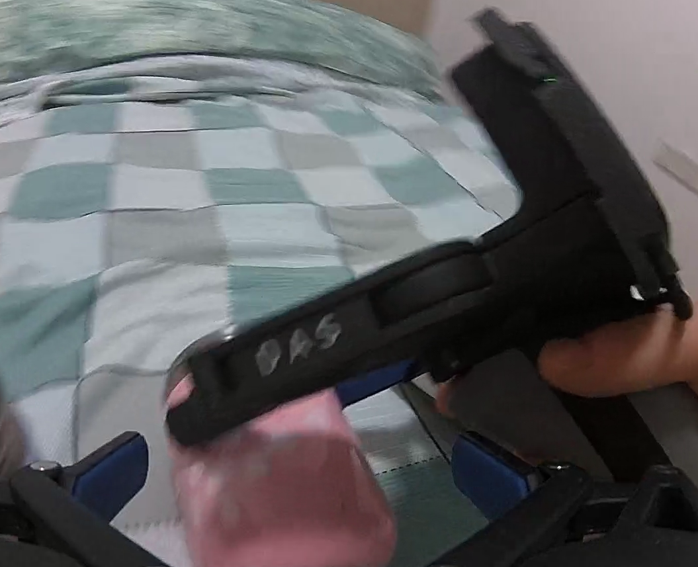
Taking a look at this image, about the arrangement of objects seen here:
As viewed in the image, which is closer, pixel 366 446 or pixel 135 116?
pixel 366 446

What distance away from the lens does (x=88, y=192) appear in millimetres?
417

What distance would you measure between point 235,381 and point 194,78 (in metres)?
0.692

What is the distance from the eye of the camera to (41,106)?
1.880ft

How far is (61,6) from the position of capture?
64.2 centimetres

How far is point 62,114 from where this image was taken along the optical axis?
1.854ft

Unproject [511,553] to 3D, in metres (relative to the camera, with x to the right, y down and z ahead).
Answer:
(0.026, 0.041, 0.066)

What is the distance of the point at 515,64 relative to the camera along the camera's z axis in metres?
0.109

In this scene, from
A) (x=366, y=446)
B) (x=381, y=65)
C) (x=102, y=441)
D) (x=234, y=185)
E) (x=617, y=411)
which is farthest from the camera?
(x=381, y=65)

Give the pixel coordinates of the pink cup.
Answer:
(284,502)

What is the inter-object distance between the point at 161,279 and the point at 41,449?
157 mm

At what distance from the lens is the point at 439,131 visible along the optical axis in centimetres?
73.2

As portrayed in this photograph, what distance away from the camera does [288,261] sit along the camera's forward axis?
39.3 centimetres

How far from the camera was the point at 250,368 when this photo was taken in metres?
0.125

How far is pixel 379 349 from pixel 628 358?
69 mm

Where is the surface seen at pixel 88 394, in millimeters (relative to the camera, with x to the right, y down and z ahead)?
(-146, 62, 247)

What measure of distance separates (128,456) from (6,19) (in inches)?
34.37

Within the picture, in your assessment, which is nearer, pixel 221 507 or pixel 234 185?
pixel 221 507
